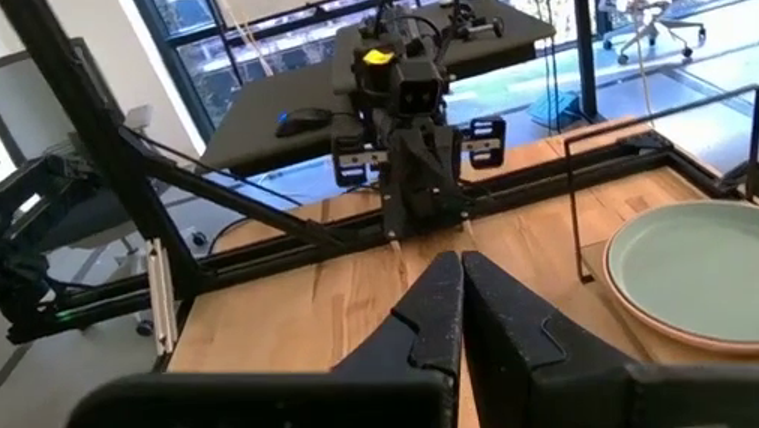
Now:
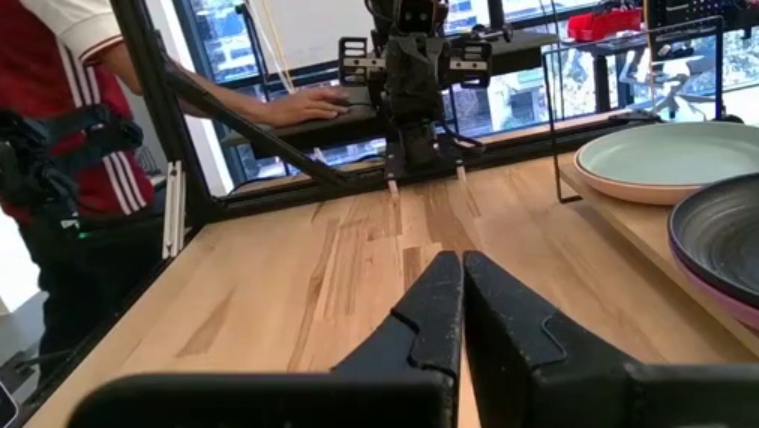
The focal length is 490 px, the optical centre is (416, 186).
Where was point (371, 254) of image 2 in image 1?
hidden
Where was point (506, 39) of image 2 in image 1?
[497, 33]
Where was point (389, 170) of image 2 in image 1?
[389, 226]
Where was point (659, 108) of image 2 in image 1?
[640, 37]
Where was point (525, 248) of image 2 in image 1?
hidden
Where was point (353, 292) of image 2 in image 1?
hidden
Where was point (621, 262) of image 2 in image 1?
hidden
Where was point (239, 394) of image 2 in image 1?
on the gripper
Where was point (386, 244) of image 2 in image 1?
hidden
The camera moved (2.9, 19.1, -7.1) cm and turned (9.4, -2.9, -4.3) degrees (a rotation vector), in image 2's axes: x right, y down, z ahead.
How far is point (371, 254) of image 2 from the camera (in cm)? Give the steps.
In image 1: hidden, so can't triangulate
Depth by eye ≈ 55.4 cm
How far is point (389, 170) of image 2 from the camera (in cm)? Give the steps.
In image 1: (389, 226)
Lens distortion: small
Corrected for the turn = (389, 226) rotated by (-9.4, 2.9, 4.3) degrees = (407, 307)
Shift in y = 307 - 170 = 137 px
Pixels from centre = 307 - 186 = 121 px
Depth = (focal length * move down - pixels from centre * move ahead) / shift = (490 * 19.1 - 121 * (-7.1)) / 137 = (9359 - (-859.1)) / 137 = 10218.1 / 137 = 74.6 cm
